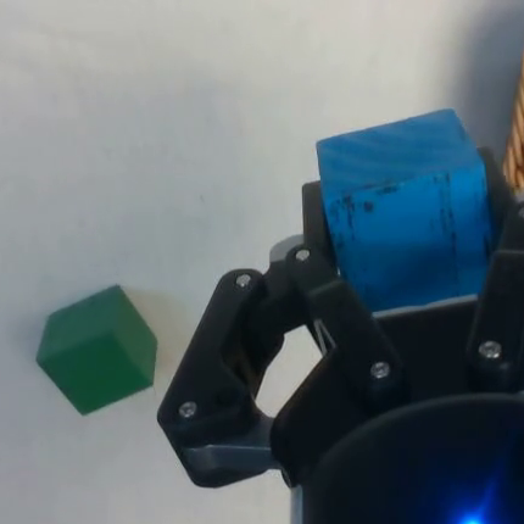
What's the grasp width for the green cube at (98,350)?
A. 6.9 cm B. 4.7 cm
A. 6.9 cm

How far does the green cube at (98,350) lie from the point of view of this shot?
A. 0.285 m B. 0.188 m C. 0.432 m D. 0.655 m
C. 0.432 m

